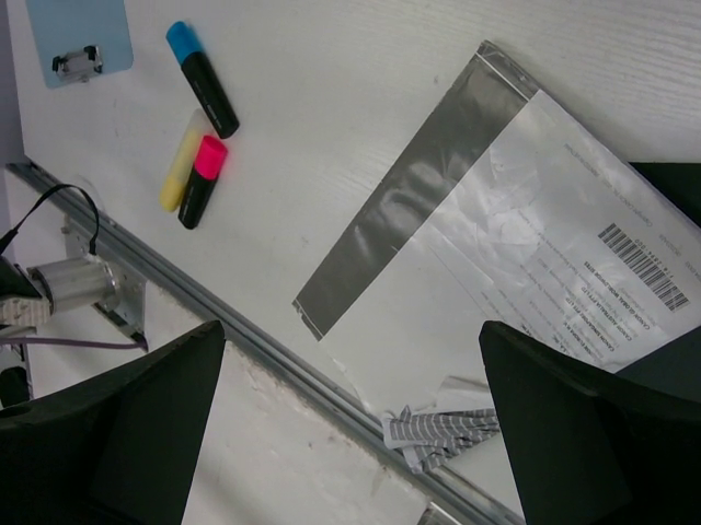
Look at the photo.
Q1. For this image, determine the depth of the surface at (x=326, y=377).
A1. Roughly 0.396 m.

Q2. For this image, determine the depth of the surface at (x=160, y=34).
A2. Roughly 0.408 m.

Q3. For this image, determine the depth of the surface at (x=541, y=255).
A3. Roughly 0.243 m.

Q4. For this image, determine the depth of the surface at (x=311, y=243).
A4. Roughly 0.364 m.

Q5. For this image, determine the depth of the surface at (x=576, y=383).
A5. Roughly 0.089 m.

